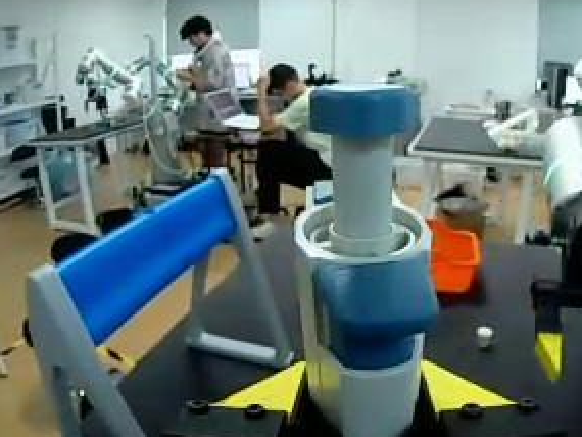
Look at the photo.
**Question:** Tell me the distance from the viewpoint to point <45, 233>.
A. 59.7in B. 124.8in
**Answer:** B

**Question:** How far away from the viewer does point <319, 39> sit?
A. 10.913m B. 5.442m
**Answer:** B

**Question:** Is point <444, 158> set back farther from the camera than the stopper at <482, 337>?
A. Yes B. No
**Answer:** A

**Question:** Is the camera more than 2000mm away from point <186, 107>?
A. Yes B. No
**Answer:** A

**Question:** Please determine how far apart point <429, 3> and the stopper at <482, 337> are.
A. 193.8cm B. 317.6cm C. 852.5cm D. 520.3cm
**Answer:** D

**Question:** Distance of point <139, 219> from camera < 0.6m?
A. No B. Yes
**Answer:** B

